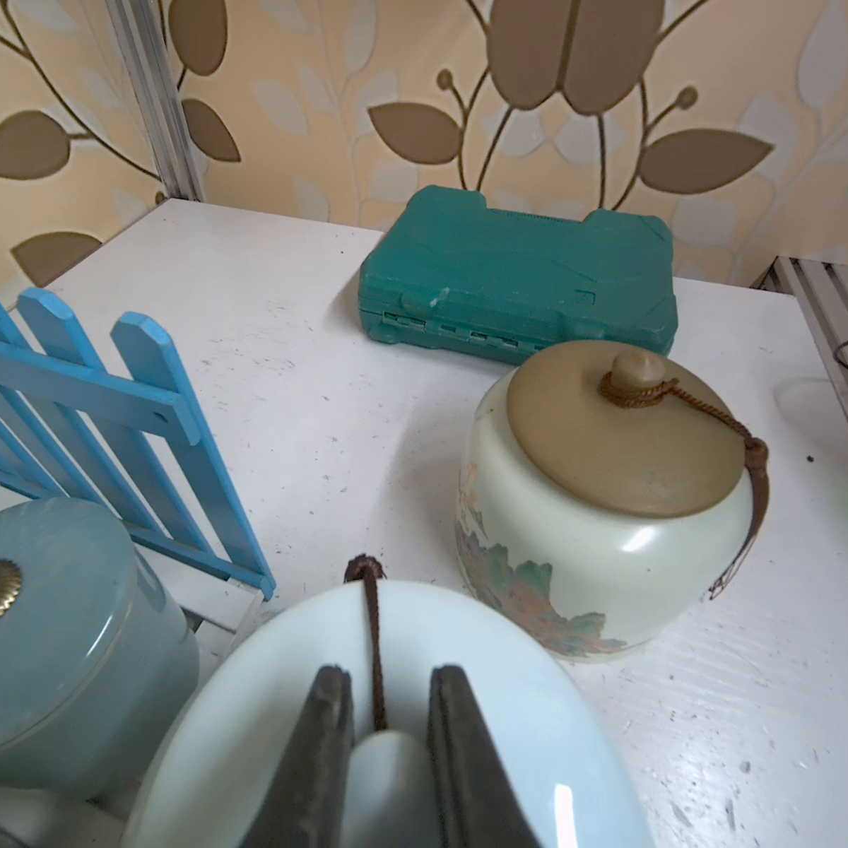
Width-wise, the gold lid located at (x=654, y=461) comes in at 2.5 inches.
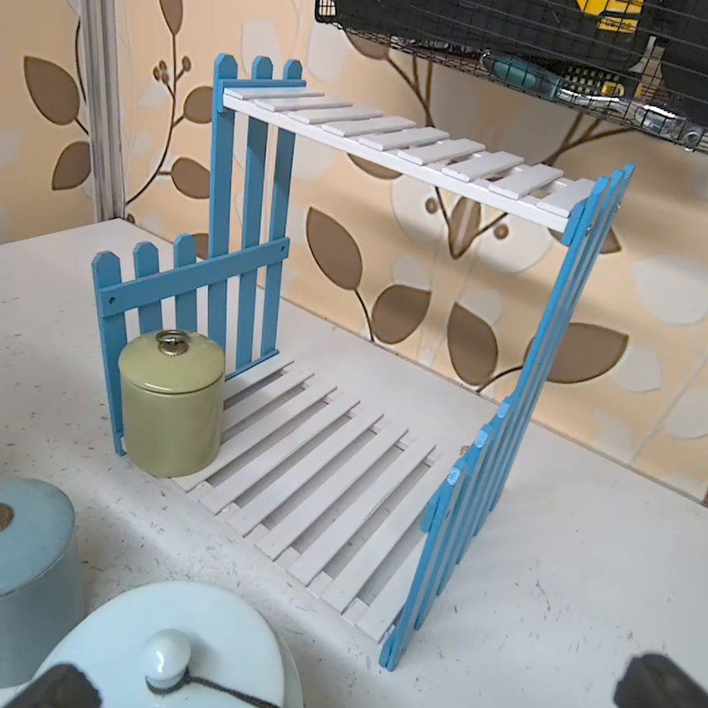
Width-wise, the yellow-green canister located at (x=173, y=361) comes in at 2.9 inches.
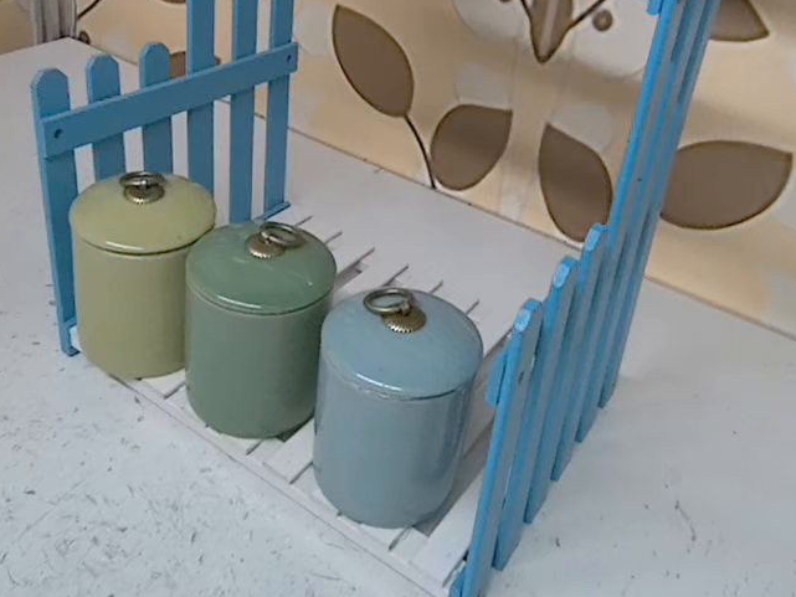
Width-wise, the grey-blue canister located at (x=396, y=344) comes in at 2.8 inches.
